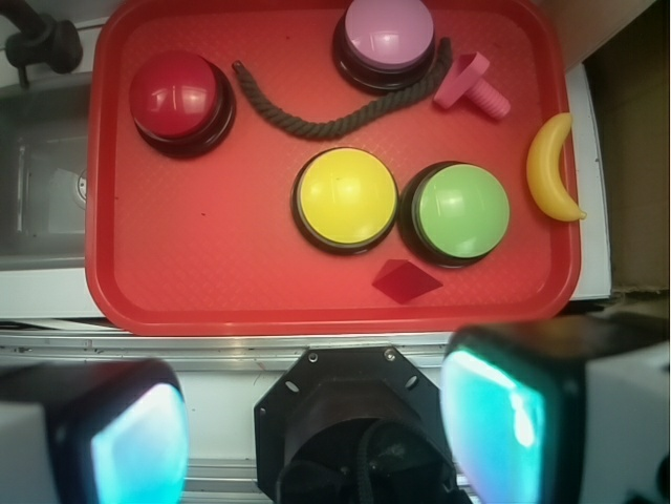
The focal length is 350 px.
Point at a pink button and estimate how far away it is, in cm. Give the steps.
Pixel: (388, 36)
Edges: (344, 35), (433, 35)
Apparent size = 433 - 344 = 89 px
True size ≈ 7.0 cm
Depth = focal length · true size / apparent size = 350 · 7.0 / 89 = 27.5 cm
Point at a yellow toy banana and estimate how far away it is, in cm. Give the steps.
Pixel: (553, 169)
Edges: (545, 123), (559, 221)
Apparent size = √((559 - 545)² + (221 - 123)²) = 99 px
True size ≈ 8.1 cm
Depth = focal length · true size / apparent size = 350 · 8.1 / 99 = 28.6 cm
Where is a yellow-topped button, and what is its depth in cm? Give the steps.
Pixel: (346, 198)
Edges: (312, 161), (382, 231)
Apparent size = √((382 - 312)² + (231 - 161)²) = 99 px
True size ≈ 7.6 cm
Depth = focal length · true size / apparent size = 350 · 7.6 / 99 = 26.9 cm
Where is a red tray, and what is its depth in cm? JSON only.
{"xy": [148, 285], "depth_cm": 29.2}
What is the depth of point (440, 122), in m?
0.29
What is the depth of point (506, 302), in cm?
28.9
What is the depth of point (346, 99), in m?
0.29
